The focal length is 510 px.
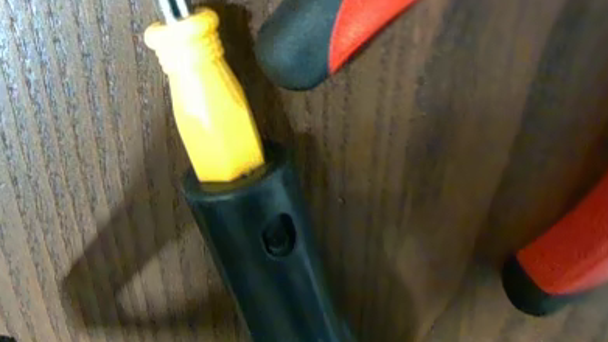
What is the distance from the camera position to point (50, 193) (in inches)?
3.47

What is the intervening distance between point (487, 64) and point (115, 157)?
0.211 feet

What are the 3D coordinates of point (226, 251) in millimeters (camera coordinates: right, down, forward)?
(-12, 13, 79)

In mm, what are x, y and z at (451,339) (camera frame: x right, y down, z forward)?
(34, 39, 117)

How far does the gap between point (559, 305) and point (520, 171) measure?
1.10 inches

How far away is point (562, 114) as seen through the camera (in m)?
0.091

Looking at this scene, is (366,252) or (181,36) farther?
(366,252)

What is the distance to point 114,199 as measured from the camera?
0.090 metres

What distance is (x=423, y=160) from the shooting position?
93mm

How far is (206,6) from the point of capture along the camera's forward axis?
0.076 metres

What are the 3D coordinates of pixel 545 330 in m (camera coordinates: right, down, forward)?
(0.056, 0.037, 0.119)

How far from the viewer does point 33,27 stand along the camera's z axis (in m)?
0.074

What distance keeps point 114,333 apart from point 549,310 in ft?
0.296

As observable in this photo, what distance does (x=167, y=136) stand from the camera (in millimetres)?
85

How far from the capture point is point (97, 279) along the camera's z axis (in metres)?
0.098

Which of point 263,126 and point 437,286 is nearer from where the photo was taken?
point 263,126

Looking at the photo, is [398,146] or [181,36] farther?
[398,146]

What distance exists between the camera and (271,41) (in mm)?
71

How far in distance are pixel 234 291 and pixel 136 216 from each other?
2.4 cm

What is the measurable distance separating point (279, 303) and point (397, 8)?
4.9cm

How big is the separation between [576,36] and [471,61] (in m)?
0.017
